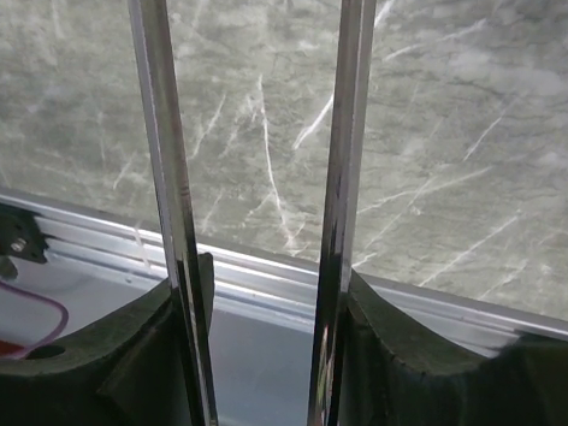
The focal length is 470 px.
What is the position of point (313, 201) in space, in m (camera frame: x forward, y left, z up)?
(0.305, -0.019, 0.007)

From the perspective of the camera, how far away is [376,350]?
77mm

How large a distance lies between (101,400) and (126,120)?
0.853 ft

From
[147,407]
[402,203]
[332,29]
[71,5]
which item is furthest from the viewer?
[402,203]

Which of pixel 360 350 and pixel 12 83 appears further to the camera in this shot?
pixel 12 83

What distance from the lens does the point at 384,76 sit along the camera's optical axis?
228 mm

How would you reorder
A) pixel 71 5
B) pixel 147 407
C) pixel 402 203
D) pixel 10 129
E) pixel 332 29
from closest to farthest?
pixel 147 407 → pixel 332 29 → pixel 71 5 → pixel 402 203 → pixel 10 129

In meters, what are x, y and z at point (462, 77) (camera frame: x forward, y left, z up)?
(0.218, -0.083, 0.063)

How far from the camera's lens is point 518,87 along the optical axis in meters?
0.214

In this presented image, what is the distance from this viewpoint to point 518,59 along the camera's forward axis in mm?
205

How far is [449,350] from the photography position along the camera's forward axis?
0.076 metres

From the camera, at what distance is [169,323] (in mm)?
97

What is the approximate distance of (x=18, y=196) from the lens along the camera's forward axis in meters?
0.396

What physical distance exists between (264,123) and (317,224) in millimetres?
84

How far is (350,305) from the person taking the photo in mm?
102

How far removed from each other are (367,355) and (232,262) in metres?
0.306

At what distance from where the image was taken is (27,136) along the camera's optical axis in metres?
0.337

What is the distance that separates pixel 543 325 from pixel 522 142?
0.535 ft

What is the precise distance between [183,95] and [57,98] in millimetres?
93

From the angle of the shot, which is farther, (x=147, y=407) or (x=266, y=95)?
(x=266, y=95)

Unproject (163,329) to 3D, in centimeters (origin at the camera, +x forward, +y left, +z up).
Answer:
(9.3, 2.4, -2.3)
